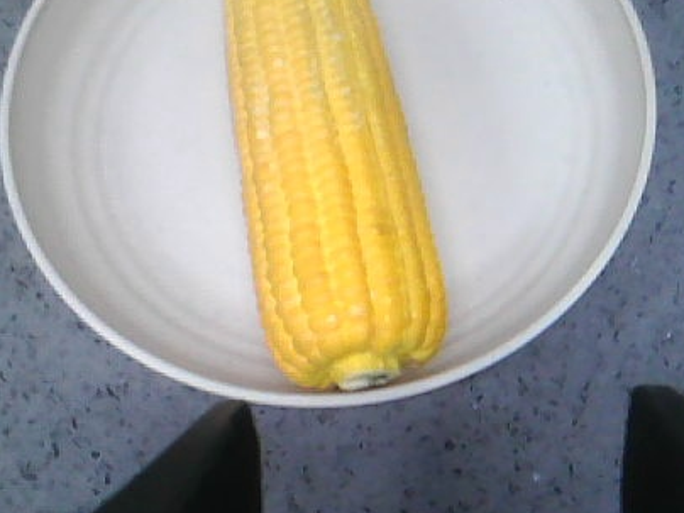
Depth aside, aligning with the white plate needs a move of 0.029 m right and 0.028 m up.
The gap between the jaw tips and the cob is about 0.086 m.
